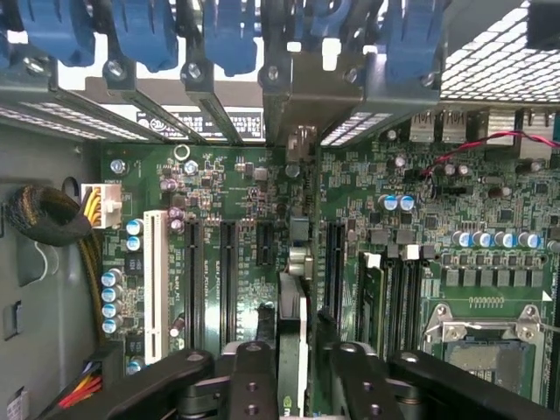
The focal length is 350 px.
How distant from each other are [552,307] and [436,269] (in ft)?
0.256

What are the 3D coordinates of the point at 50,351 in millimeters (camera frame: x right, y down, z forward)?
(-112, 67, 166)

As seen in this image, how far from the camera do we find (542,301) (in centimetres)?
20.9

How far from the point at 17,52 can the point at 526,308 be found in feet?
0.878

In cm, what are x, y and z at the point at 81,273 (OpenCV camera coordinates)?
(-11.1, 3.3, 19.2)

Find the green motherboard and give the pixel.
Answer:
[491, 201]

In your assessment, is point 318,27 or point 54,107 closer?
point 318,27

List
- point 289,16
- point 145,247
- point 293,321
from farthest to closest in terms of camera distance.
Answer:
point 145,247, point 293,321, point 289,16

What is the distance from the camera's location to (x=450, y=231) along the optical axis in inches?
8.06

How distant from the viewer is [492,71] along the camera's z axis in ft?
0.404

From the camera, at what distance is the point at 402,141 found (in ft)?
0.639

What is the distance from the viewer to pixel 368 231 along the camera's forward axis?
0.666 feet

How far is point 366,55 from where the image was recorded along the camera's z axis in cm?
8.9

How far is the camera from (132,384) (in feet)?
0.276

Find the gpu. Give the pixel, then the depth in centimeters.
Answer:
[293,316], 13.5 centimeters

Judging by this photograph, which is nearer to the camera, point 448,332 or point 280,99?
point 280,99

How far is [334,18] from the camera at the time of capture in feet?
0.261

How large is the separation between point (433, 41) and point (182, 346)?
19.5cm

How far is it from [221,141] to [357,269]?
0.353ft
